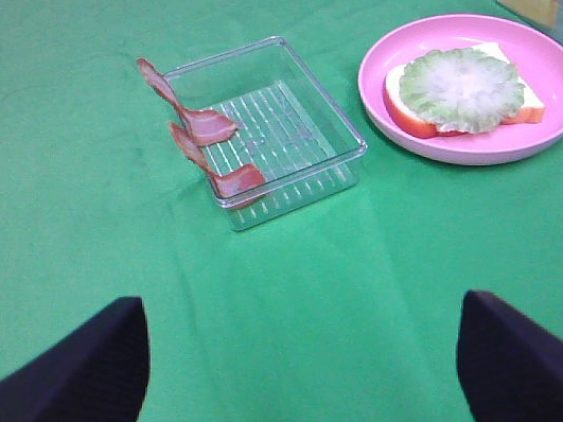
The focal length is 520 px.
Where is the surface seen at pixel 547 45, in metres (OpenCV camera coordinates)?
(0.268, -0.167, 0.517)

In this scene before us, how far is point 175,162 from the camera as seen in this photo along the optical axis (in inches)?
20.01

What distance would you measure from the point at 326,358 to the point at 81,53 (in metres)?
0.48

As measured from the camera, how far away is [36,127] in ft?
1.84

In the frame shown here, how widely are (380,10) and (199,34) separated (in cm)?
22.5

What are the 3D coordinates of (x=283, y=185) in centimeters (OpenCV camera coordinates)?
(0.2, -2.1, 41.8)

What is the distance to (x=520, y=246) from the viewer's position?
40.9 centimetres

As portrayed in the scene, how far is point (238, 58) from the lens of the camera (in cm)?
53.8

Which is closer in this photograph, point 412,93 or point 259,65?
point 412,93

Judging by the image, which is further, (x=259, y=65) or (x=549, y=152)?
(x=259, y=65)

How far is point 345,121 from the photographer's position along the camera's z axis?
448mm

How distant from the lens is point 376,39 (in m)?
0.60

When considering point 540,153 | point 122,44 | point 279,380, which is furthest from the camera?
point 122,44

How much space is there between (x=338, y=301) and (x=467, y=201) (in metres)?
0.14

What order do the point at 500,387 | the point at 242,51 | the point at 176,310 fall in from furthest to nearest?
the point at 242,51 > the point at 176,310 > the point at 500,387

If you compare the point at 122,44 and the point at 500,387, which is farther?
the point at 122,44

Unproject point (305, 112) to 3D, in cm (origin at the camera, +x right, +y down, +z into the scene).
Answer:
(2.5, -10.0, 53.1)

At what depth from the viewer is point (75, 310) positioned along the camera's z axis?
41.8 centimetres

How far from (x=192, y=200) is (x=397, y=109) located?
21.1 centimetres

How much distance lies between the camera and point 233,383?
14.48 inches

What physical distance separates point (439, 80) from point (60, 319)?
0.39m

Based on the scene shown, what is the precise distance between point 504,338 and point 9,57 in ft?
2.30

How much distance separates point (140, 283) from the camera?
42.6 cm
